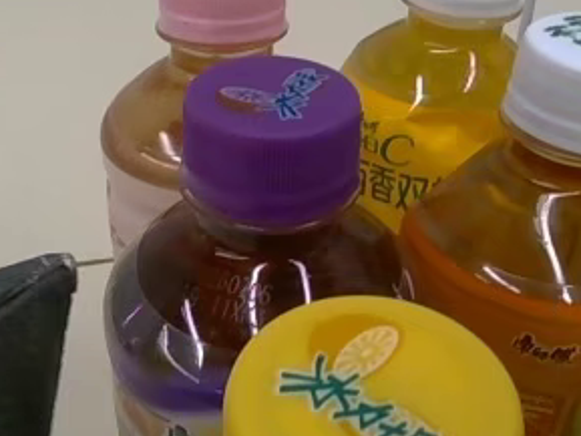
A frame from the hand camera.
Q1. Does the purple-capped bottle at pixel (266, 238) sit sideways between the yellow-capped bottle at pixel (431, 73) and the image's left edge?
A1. yes

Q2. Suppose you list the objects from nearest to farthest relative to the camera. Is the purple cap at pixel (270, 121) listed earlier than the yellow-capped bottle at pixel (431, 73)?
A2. yes

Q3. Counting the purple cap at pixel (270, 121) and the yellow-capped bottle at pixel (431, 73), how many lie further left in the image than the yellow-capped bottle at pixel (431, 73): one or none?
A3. one

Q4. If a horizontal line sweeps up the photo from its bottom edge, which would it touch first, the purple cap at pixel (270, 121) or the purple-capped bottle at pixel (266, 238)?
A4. the purple-capped bottle

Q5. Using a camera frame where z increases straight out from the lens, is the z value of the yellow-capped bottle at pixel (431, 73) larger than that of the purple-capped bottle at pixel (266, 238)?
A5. yes

